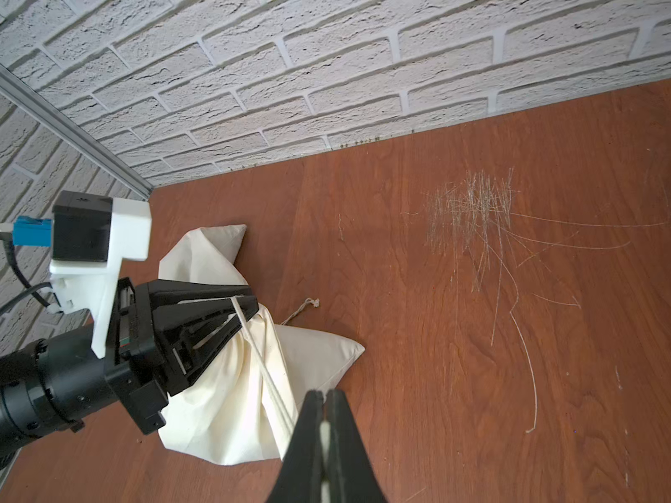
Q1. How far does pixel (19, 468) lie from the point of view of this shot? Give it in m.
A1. 0.520

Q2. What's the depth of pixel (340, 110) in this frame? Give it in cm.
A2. 54.2

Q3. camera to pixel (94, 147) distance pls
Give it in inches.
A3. 28.2

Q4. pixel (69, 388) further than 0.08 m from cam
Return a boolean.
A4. true

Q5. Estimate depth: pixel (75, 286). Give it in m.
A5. 0.171

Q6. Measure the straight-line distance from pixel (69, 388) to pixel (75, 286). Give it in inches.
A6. 2.5

